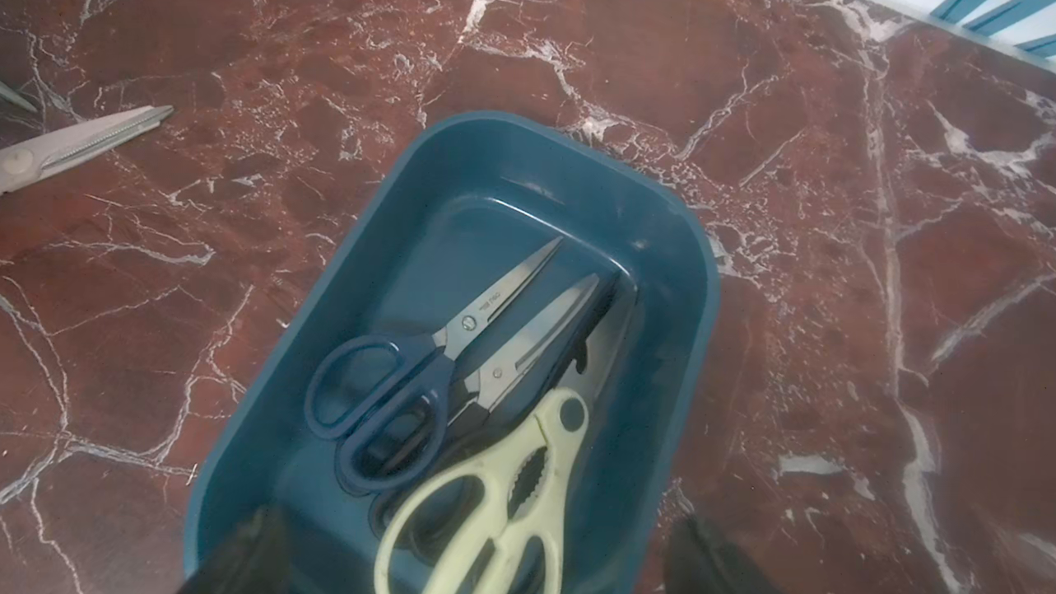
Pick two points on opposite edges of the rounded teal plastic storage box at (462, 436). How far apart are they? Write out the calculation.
Real span ≈ 16.9 cm
Edges: (263, 368), (658, 503)
Apparent span = sqrt((658 - 263)^2 + (503 - 368)^2) = 417 px
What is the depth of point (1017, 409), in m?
0.310
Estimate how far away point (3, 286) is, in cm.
30.8
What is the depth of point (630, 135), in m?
0.372
